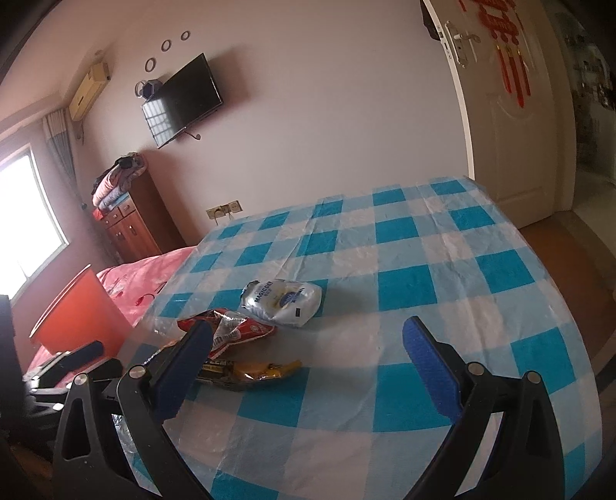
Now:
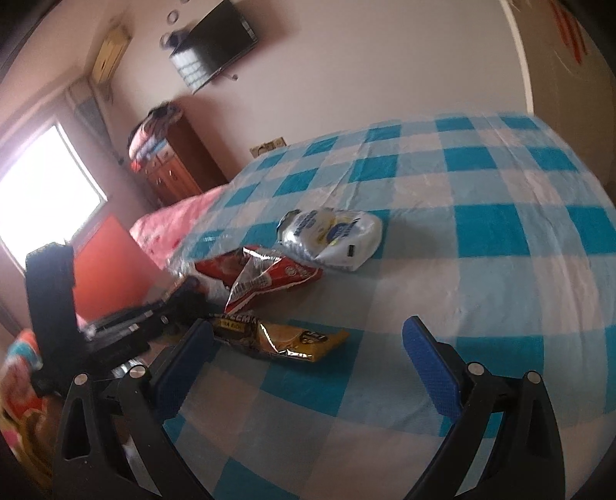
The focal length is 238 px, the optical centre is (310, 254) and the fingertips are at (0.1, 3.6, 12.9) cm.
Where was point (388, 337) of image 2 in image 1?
[328, 369]
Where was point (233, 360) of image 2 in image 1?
[214, 396]
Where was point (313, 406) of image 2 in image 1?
[279, 422]
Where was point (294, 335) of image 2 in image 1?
[264, 366]
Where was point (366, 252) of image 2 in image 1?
[309, 313]
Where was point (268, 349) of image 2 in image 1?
[245, 379]
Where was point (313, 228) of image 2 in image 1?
[269, 296]
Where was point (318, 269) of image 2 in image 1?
[274, 326]
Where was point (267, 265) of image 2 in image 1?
[236, 324]
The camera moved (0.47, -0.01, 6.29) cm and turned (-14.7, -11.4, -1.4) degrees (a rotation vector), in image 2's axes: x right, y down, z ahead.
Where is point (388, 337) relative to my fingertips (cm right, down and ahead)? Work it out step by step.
In image 1: (328, 369)
Lens distortion: too large to triangulate
Depth: about 12.8 cm
Right of the camera: about 4.6 cm
Down from the camera: about 4.8 cm
Offset = (right, down, depth) - fingertips = (4.6, 4.8, 12.8) - (0.1, 3.6, 12.9) = (4.5, 1.2, -0.1) cm
If I closed now, would that point be between the fingertips? maybe
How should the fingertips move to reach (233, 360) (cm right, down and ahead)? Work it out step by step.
In image 1: (214, 396)
Lens distortion: too large to triangulate
Depth: about 16.3 cm
Right of the camera: about -5.9 cm
Down from the camera: about 8.1 cm
Offset = (right, down, depth) - fingertips = (-5.9, 8.1, 16.3) - (0.1, 3.6, 12.9) = (-6.0, 4.5, 3.4) cm
If I closed now, would that point be between the fingertips? no
